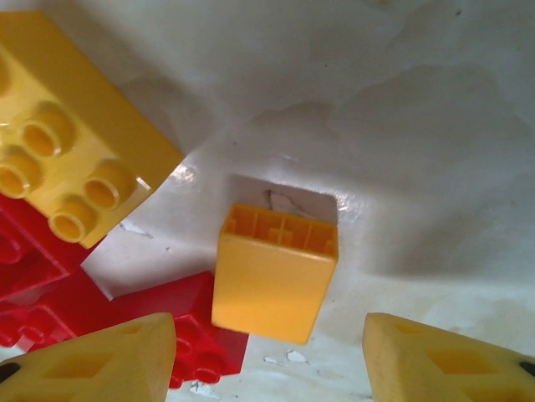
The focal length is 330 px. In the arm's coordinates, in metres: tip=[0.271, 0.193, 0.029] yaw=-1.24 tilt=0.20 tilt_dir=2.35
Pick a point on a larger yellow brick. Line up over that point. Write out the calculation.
Larger yellow brick: at (75, 159)
Spot straight below the gripper: (272, 314)
Offset right in the image ≈ -0.044 m
Offset up in the image ≈ 0.049 m
Image right, in the arm's axes = (cos(yaw), sin(yaw)) = (cos(-1.24), sin(-1.24)) = (0.325, -0.946)
Image up, in the arm's axes = (-sin(yaw), cos(yaw)) = (0.946, 0.325)
Move = offset right × image right + offset up × image up = -0.044 × (0.325, -0.946) + 0.049 × (0.946, 0.325) = (0.032, 0.058) m
Goal = tip + move = (0.271, 0.193) + (0.032, 0.058) = (0.303, 0.251) m
Distance to move = √(0.032² + 0.058²) = 0.066 m
Lined up before moving (within 0.02 m)? 0.066 ≥ 0.02, so no
